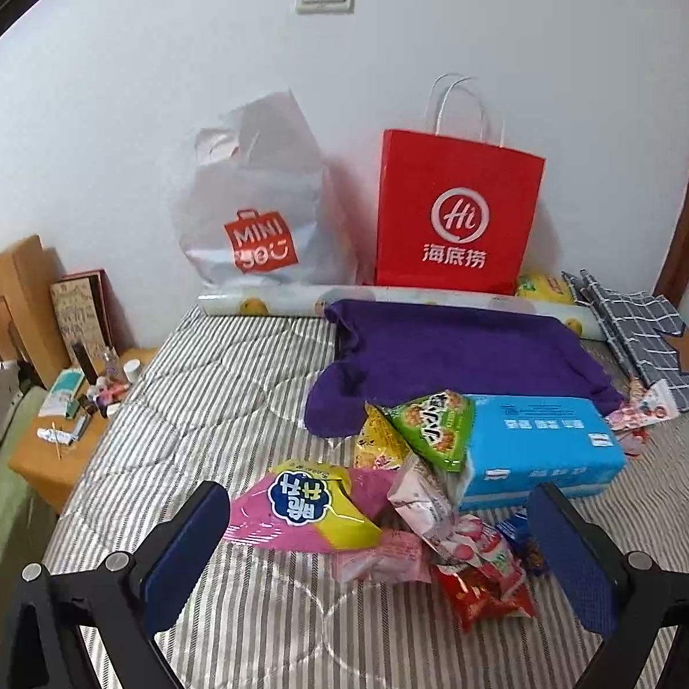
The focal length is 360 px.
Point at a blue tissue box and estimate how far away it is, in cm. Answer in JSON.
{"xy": [528, 442], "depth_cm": 25.7}
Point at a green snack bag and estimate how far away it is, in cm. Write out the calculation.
Location: (435, 424)
Opposite edges: (387, 416), (469, 435)
Apparent size = sqrt((469 - 387)**2 + (435 - 416)**2) = 84 px
Real size ~ 6.5 cm
Distance = focal length * real size / apparent size = 360 * 6.5 / 84 = 27.9 cm
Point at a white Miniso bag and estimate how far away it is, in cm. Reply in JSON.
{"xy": [254, 206], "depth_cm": 39.9}
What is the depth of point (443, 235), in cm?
48.7
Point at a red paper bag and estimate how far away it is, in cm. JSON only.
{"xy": [457, 203], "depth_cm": 45.5}
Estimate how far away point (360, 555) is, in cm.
20.6
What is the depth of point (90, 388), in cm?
55.7
